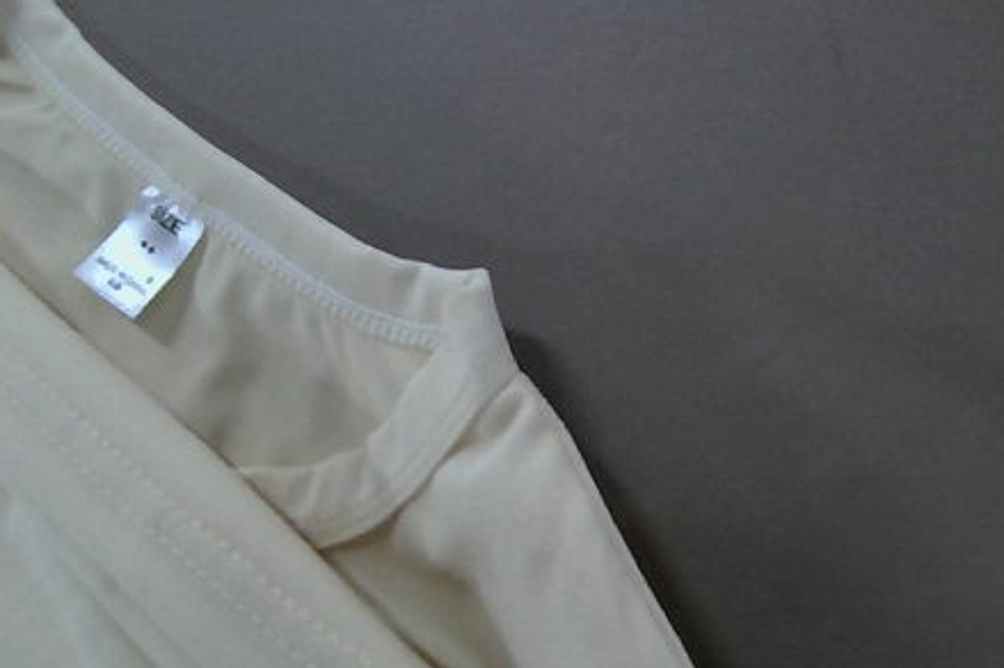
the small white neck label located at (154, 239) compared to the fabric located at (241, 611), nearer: the fabric
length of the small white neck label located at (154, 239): 2.6 centimetres
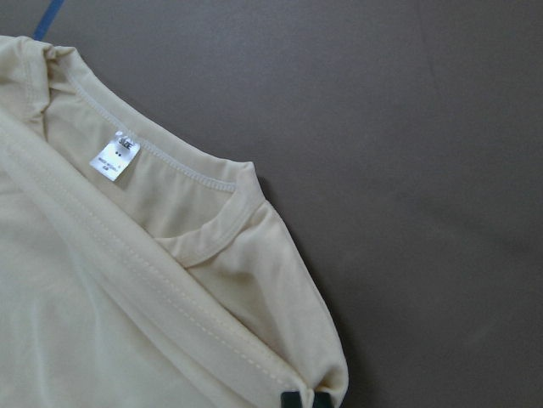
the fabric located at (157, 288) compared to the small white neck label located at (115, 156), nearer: the fabric
